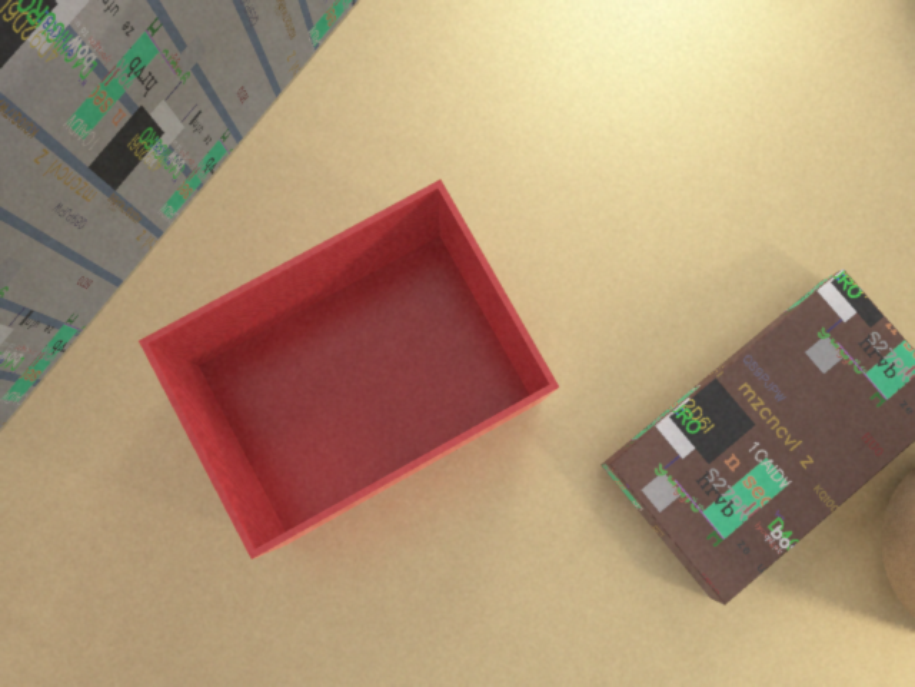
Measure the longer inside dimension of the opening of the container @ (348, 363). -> 0.132 m
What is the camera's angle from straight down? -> 8 deg
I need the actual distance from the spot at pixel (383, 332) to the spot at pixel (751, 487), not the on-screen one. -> 0.184 m
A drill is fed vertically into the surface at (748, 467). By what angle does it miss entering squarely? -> 0 deg
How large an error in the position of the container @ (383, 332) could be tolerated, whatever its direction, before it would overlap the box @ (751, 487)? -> 0.041 m
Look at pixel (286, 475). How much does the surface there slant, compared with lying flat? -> 0 deg
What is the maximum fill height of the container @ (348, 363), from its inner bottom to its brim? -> 0.079 m
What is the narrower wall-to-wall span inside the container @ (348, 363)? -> 0.092 m
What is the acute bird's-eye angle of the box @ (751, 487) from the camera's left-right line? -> 39 deg
